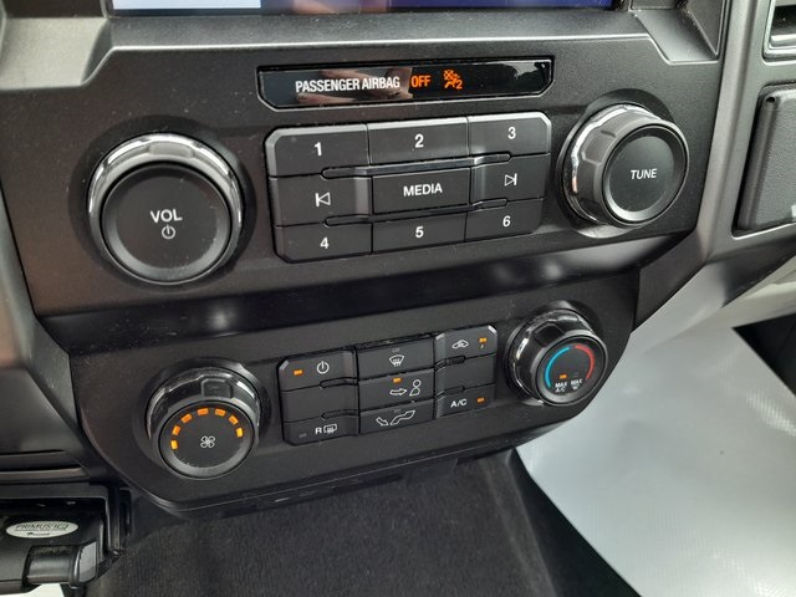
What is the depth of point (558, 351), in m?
0.300
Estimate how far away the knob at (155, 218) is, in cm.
19.5
